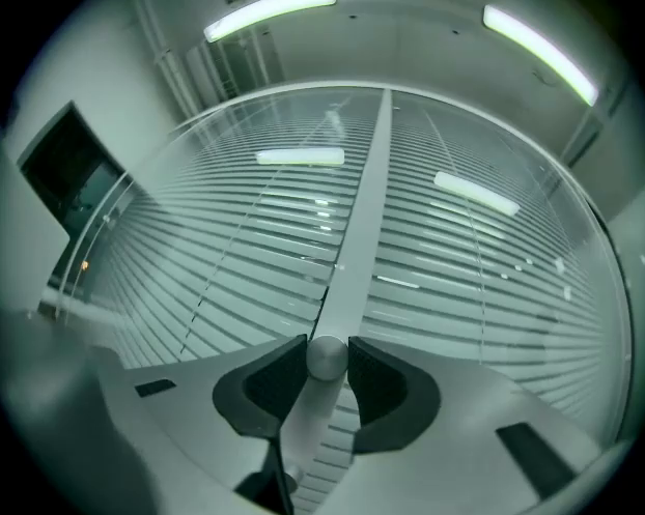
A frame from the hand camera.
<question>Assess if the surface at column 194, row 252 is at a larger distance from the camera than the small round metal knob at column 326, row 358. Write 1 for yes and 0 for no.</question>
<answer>1</answer>
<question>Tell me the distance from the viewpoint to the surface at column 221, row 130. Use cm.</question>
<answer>54.2 centimetres</answer>
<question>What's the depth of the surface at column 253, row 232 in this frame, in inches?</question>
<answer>8.8 inches</answer>
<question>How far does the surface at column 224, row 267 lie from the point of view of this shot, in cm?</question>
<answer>20.1 centimetres</answer>
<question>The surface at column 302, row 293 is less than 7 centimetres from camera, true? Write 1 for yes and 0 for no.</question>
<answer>0</answer>
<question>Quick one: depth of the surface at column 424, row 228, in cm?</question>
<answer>18.7 centimetres</answer>
